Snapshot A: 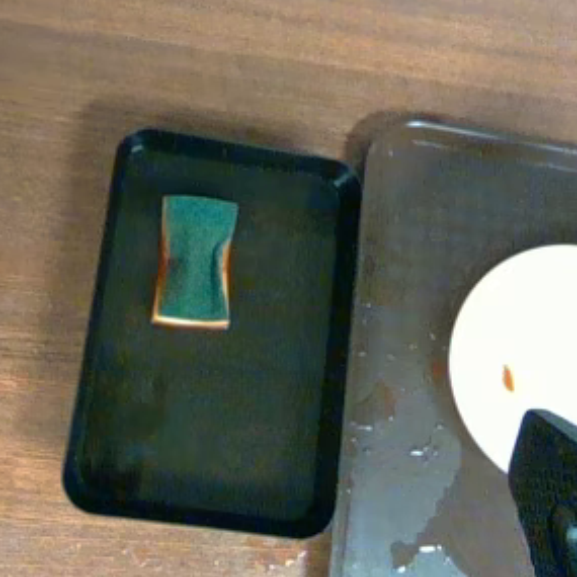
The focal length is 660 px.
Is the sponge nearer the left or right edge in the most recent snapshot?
Left

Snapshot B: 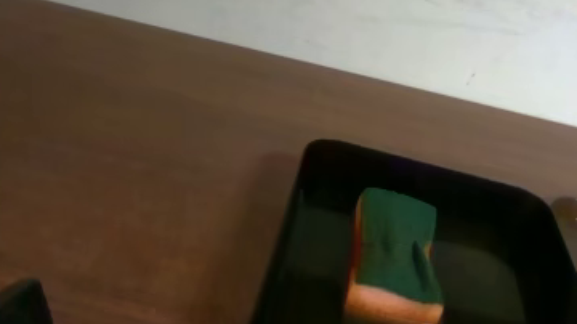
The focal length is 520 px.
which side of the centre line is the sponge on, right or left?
Right

